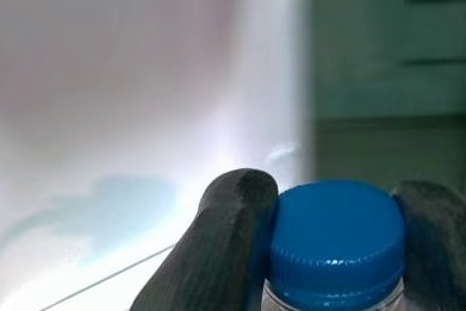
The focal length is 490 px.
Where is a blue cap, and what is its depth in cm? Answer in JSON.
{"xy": [335, 235], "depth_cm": 8.6}
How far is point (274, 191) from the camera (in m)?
0.095
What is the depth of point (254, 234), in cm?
7.8
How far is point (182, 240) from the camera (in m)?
0.077
